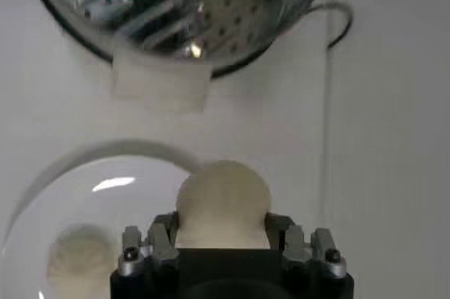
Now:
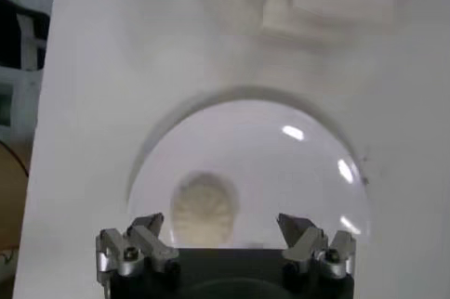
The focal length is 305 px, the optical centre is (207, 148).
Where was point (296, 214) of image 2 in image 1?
hidden
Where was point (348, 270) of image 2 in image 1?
on the gripper
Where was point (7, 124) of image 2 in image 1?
out of view
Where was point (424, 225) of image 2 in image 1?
hidden
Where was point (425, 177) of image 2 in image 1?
hidden
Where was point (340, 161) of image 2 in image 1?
hidden
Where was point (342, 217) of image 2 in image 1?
hidden
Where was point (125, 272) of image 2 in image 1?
on the gripper
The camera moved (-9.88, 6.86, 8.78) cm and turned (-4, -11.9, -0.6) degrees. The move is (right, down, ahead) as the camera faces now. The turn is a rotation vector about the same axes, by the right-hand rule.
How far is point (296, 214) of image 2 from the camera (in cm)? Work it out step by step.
In image 1: hidden, so can't triangulate
Depth ≈ 40.0 cm
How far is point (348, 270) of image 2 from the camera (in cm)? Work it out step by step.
In image 1: it moves with the camera, so can't triangulate
Depth ≈ 15.1 cm
